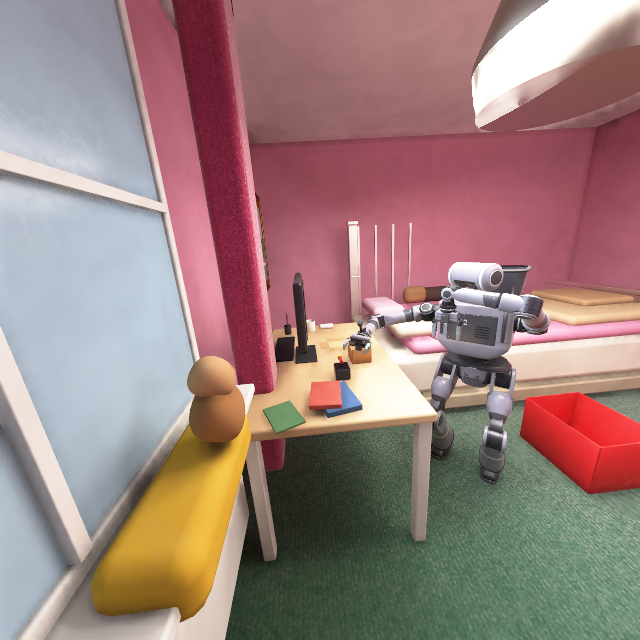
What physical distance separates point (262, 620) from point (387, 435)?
1259 millimetres

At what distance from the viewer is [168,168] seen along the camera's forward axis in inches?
50.09

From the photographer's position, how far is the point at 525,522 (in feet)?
4.373

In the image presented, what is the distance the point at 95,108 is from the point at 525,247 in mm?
4730

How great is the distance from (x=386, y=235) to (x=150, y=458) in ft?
11.535

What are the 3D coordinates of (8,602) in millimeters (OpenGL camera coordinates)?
(-464, -421, -386)

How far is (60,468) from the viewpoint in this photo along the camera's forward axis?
480mm

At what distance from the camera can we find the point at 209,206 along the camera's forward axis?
105.5 centimetres

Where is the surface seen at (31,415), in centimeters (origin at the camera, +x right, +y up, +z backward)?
(-46.4, -15.3, -41.6)

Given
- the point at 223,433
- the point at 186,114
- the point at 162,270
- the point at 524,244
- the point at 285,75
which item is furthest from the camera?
the point at 524,244

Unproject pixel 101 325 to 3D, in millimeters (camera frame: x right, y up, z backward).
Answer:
(-511, -13, -604)

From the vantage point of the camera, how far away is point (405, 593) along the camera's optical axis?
109.6cm

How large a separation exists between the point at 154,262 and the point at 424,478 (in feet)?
4.592

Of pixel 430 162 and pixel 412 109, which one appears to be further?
pixel 430 162

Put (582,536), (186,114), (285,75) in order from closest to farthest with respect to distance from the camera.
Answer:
(582,536)
(186,114)
(285,75)

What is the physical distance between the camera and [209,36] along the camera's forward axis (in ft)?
2.971

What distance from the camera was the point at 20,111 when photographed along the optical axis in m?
0.463

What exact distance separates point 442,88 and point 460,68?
0.861 feet

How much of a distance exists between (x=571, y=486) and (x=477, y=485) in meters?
0.521

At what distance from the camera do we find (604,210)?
3.372 meters

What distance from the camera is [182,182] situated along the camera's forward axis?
1417 millimetres

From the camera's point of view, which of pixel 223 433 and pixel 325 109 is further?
pixel 325 109

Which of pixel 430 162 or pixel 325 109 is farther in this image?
pixel 430 162
